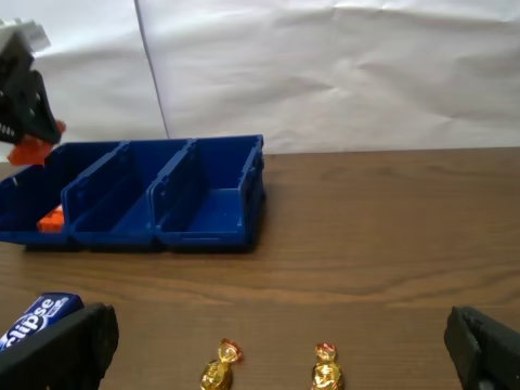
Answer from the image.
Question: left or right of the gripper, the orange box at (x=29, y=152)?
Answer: Pretty sure it's left.

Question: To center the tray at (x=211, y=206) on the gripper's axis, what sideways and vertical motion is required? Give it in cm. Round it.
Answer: The sideways and vertical offset from the gripper's axis to the tray at (x=211, y=206) is 11 centimeters left and 16 centimeters down.

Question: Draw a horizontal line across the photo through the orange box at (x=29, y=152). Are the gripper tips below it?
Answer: Yes.

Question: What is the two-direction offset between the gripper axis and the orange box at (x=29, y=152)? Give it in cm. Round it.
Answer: It's 29 centimeters left and 7 centimeters down in the gripper's frame.

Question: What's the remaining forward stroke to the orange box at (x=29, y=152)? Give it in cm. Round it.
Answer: The orange box at (x=29, y=152) is 29 centimeters ahead.

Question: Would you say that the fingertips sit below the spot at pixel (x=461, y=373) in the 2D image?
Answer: No.

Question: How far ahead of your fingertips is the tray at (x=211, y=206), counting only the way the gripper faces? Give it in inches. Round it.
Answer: 13 inches or so.

